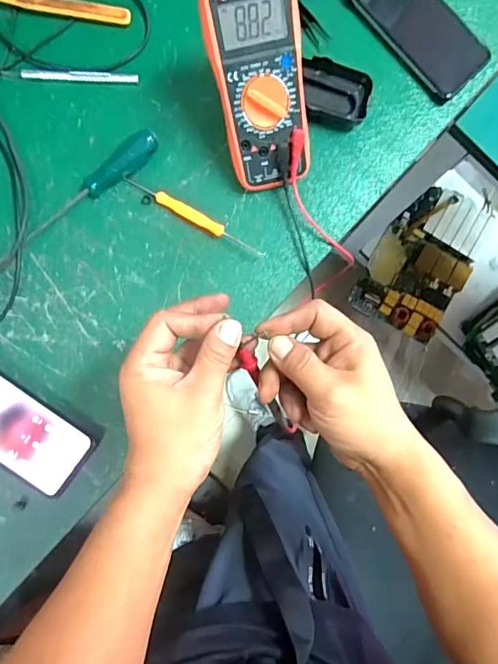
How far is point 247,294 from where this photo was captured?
50.6 centimetres

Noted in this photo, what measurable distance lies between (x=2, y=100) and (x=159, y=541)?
481 millimetres

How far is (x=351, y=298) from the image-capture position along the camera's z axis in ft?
3.597

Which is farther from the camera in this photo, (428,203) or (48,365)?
(428,203)

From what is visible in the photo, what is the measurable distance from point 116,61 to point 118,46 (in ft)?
0.049

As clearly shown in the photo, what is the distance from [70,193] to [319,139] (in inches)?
10.66

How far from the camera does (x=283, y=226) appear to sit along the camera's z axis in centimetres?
50.4

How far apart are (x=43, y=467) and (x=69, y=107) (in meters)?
0.378

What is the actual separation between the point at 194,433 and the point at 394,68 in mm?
463

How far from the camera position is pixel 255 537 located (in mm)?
513

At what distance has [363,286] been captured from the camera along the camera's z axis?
109.4 cm

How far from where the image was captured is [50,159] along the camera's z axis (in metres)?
0.515

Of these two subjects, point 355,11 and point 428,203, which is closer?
point 355,11

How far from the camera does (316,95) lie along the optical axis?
0.510 meters

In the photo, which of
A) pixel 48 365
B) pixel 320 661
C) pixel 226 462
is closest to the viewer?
pixel 320 661

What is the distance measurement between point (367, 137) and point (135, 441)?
0.407 m

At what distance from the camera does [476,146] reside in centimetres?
53.4

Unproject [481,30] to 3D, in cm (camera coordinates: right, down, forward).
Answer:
(26.5, -34.1, 53.9)

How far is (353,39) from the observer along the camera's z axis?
0.524 m

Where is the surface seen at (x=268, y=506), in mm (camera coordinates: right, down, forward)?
(26, 225, 578)

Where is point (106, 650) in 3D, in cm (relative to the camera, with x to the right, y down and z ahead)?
(-8.1, 18.1, 25.4)

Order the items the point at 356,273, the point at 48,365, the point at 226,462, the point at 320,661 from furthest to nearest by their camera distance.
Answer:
the point at 226,462 > the point at 356,273 > the point at 48,365 > the point at 320,661

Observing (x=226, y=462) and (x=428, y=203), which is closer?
(x=428, y=203)
